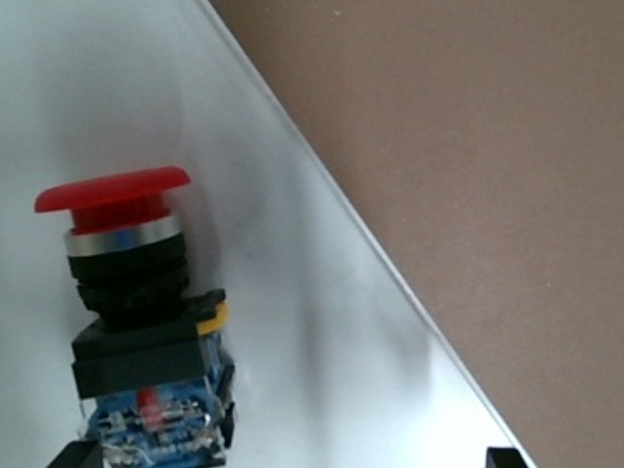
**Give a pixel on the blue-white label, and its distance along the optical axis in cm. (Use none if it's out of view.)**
none

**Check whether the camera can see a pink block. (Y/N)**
N

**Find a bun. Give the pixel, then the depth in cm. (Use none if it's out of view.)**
none

**Point to the button. (Use none if it's out of view.)**
(138,324)

